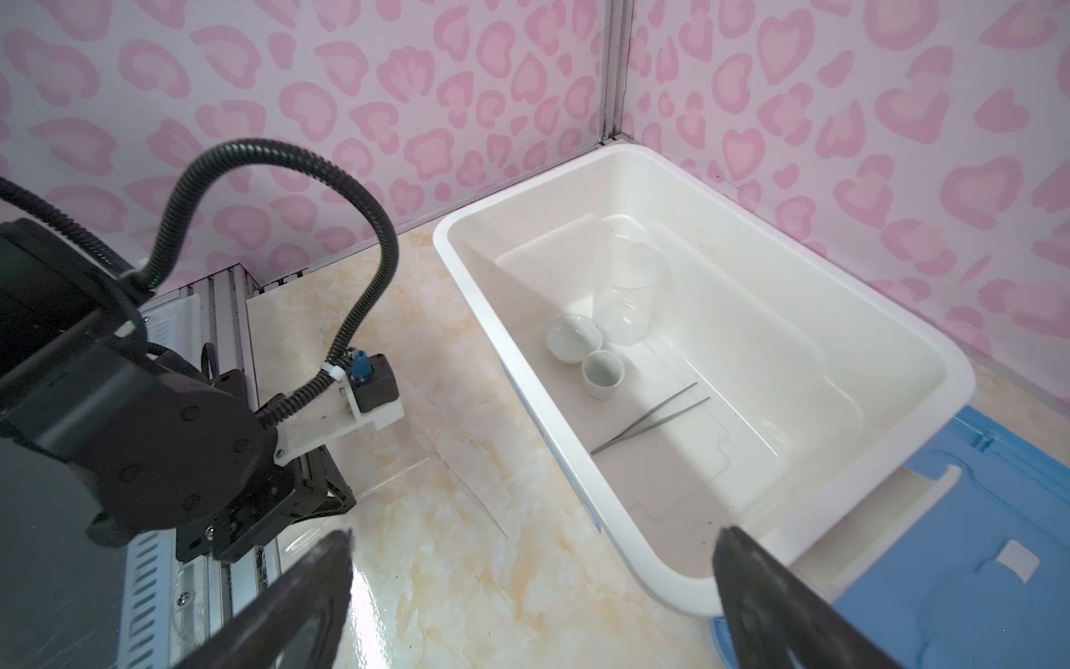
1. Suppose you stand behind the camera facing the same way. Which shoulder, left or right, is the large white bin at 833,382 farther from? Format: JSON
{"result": "left"}
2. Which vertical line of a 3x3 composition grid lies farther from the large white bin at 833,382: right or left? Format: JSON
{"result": "left"}
